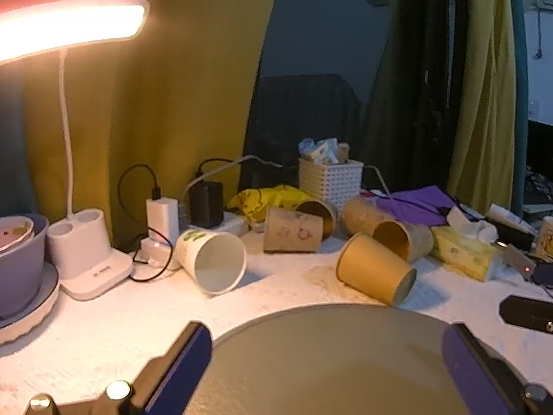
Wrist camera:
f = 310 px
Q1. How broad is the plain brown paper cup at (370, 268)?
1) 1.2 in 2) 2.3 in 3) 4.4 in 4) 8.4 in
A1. 2

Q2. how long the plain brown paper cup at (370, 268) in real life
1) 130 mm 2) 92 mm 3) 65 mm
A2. 2

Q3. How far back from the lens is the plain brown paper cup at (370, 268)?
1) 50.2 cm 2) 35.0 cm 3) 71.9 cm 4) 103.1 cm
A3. 2

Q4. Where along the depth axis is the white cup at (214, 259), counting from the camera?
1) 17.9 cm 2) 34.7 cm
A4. 2

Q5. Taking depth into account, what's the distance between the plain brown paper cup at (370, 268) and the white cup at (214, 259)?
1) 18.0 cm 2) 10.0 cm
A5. 1

